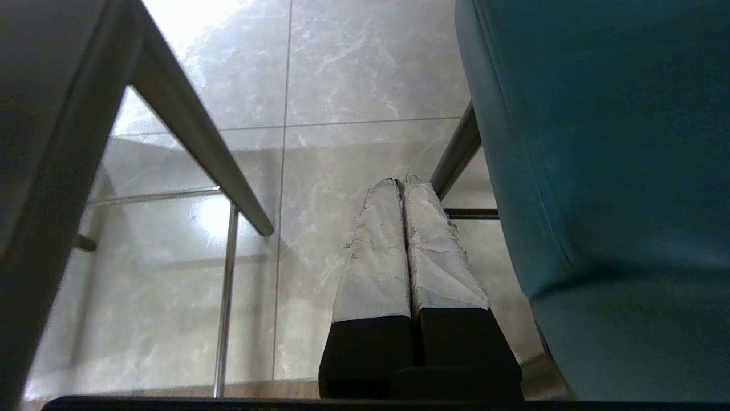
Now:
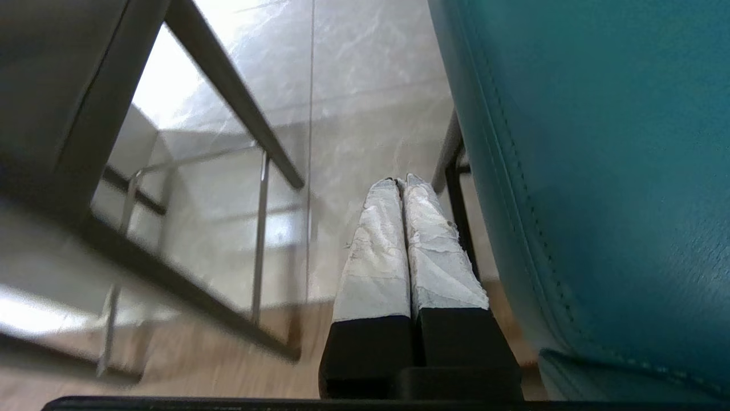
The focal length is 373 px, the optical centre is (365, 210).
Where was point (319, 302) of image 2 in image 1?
[287, 383]
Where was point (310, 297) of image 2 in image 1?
[277, 377]
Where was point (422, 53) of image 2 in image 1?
[412, 85]
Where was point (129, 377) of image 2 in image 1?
out of view
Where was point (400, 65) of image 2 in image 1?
[388, 95]
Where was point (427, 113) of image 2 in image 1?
[416, 160]
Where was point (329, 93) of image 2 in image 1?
[306, 117]
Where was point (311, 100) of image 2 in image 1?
[285, 123]
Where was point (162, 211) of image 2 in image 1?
[91, 246]
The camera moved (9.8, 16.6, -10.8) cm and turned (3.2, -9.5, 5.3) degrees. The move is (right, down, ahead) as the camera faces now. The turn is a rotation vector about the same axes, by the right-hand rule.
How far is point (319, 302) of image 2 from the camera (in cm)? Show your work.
Same point in image 1: (287, 383)
Lens distortion: small
Without the rotation = (287, 383) rotated by (-3.2, 9.5, -5.3) degrees = (366, 409)
Parallax in y = 409 - 302 = 107 px
Pixels from centre = 409 - 210 = 199 px
Depth = (focal length × move down - pixels from centre × move ahead) / parallax = (373 × 16.6 - 199 × (-10.8)) / 107 = (6191.8 - (-2149.2)) / 107 = 8341 / 107 = 78.0 cm
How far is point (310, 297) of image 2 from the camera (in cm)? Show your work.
Same point in image 1: (277, 377)
Lens distortion: small
Without the rotation = (277, 377) rotated by (-3.2, 9.5, -5.3) degrees = (356, 403)
Parallax in y = 403 - 297 = 106 px
Pixels from centre = 403 - 210 = 193 px
Depth = (focal length × move down - pixels from centre × move ahead) / parallax = (373 × 16.6 - 193 × (-10.8)) / 106 = (6191.8 - (-2084.4)) / 106 = 8276.2 / 106 = 78.1 cm
